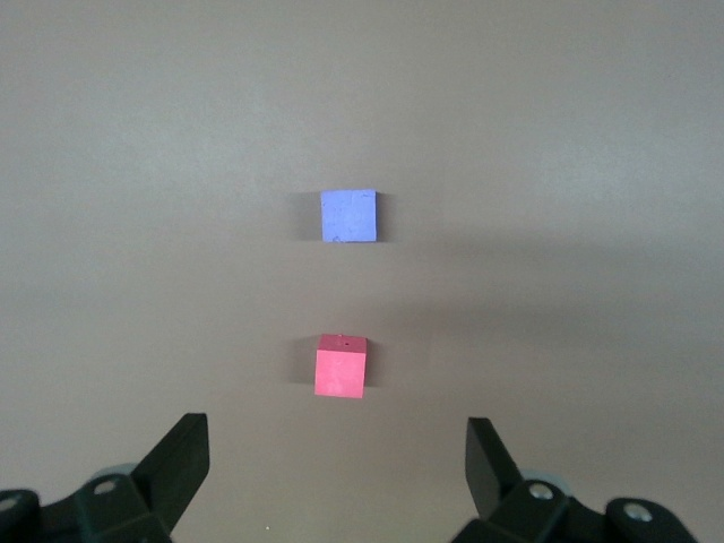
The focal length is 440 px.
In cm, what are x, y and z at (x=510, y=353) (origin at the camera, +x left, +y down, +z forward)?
(-19.7, 10.5, 59.4)

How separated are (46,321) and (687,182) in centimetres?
85.6

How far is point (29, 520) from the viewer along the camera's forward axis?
0.096 metres

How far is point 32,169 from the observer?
54.4cm

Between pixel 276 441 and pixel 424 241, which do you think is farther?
pixel 276 441

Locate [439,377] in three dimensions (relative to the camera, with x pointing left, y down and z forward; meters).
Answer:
(-0.101, 0.138, 0.599)

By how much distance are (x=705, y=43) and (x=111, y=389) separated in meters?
0.879

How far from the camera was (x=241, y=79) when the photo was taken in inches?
20.80

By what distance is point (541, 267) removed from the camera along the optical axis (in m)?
0.574

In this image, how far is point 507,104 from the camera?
53.7 centimetres

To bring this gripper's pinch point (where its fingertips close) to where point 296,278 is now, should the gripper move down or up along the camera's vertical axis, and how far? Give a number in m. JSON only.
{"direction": "up", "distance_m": 0.059}

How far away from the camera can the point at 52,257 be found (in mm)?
564

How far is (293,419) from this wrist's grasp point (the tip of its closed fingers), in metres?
0.474

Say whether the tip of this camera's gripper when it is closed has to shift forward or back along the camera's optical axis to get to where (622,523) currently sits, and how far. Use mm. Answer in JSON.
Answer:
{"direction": "back", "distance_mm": 71}

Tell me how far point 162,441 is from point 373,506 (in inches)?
23.06

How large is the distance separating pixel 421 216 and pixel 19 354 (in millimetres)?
569

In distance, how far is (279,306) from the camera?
57.9cm

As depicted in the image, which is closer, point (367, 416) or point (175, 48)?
point (175, 48)

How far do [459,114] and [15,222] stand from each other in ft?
1.899

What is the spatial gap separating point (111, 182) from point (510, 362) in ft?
1.874

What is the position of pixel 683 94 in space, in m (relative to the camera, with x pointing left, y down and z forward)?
(-0.393, -0.225, 0.537)

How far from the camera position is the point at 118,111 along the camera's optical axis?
533 millimetres

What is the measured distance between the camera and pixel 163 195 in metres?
0.552

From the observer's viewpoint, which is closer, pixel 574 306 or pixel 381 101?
pixel 381 101

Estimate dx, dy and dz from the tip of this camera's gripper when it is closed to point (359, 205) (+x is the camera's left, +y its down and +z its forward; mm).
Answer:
(-3, -143, 333)
